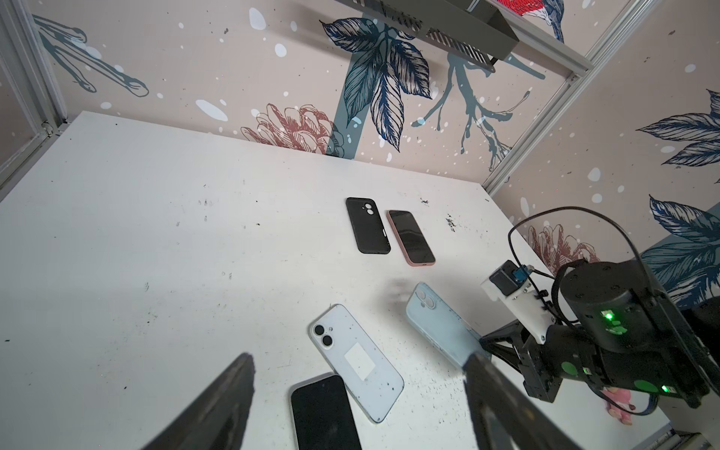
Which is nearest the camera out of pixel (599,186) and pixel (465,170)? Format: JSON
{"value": "pixel (599,186)"}
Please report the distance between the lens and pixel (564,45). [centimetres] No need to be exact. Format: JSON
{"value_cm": 64}
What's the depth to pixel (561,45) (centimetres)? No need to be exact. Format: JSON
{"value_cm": 63}
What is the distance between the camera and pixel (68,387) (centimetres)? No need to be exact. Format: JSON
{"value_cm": 25}
